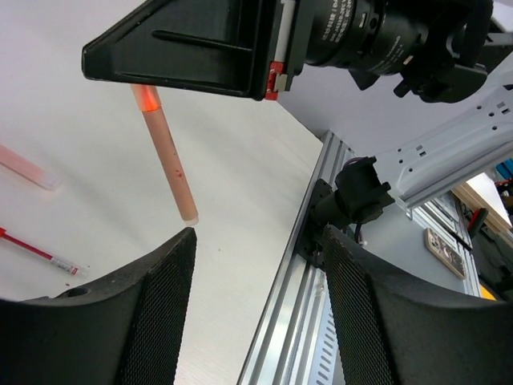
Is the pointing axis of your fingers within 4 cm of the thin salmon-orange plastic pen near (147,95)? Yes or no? No
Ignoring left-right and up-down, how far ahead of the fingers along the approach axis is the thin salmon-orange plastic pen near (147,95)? 6.0 cm
